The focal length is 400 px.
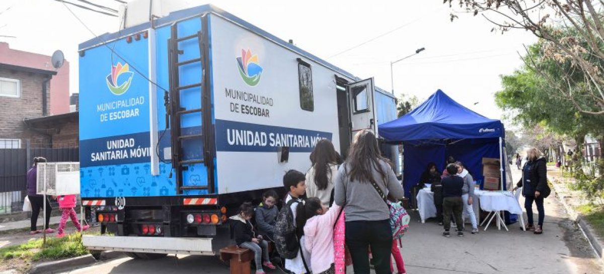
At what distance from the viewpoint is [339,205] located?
3.53 meters

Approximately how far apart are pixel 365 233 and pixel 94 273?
4520mm

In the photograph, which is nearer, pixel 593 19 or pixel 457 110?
pixel 593 19

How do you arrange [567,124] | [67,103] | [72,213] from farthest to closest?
[67,103] > [567,124] > [72,213]

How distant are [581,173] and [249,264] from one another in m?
11.4

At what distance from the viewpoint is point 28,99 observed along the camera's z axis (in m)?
15.3

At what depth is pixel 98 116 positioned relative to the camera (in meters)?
5.55

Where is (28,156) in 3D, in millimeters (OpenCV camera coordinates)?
(-8023, 561, 11805)

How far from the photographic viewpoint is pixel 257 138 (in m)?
5.36

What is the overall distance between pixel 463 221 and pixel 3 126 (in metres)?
15.5

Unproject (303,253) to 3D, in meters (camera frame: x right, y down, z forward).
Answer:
(0.01, 1.20, 4.13)

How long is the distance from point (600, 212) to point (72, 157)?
1445 centimetres

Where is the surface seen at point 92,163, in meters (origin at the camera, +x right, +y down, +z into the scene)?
(-2.92, 0.36, 5.61)

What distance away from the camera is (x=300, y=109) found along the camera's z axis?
6512mm

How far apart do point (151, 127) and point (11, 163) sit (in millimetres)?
9162

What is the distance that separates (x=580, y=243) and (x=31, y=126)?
56.5 feet

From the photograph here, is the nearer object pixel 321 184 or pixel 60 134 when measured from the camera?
pixel 321 184

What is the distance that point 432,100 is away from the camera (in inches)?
416

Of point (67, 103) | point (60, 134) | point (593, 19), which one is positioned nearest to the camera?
point (593, 19)

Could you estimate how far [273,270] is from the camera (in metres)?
5.74

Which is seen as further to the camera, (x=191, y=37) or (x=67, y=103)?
(x=67, y=103)

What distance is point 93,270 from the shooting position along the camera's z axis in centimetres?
600

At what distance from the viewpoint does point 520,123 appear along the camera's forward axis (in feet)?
46.2
